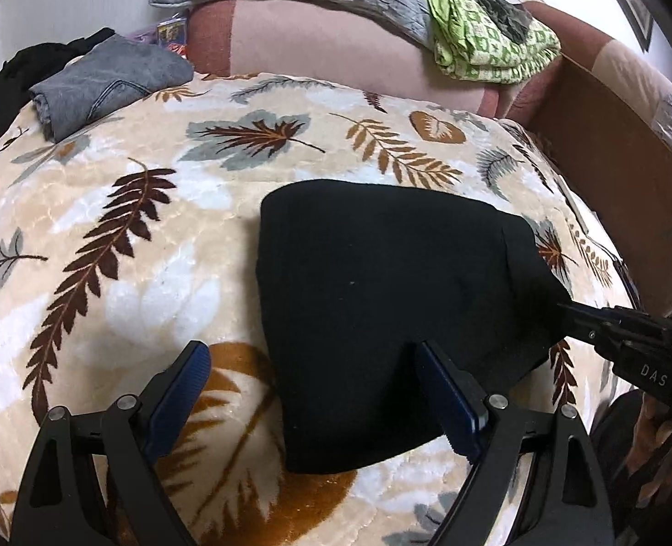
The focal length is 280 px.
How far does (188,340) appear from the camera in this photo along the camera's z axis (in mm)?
141

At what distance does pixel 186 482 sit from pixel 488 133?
0.708 m

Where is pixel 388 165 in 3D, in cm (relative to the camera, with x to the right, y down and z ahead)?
(6.1, -12.1, 30.0)

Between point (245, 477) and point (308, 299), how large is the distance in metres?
0.095

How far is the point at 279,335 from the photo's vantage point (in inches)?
5.02

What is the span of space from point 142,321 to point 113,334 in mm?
21

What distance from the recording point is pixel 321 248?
0.464 ft

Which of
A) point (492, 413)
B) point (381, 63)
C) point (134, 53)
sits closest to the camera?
point (492, 413)

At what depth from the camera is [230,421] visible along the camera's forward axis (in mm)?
121

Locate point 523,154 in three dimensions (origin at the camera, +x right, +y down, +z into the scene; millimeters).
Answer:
(444, -267, 508)

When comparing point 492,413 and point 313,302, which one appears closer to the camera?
point 492,413

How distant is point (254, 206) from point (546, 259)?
1.155ft

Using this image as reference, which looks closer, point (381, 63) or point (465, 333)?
point (465, 333)

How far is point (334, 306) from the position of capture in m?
0.126

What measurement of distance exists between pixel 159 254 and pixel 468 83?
75.2cm

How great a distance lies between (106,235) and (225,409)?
0.507ft

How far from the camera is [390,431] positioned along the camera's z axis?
10.3cm

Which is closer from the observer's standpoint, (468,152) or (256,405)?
(256,405)

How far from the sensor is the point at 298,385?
0.112m

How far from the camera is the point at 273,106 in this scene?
0.330 m

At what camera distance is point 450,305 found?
144 mm

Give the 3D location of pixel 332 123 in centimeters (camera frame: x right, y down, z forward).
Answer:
(-0.2, -19.3, 33.1)

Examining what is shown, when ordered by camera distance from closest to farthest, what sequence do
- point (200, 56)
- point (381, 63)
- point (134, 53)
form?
point (134, 53), point (200, 56), point (381, 63)
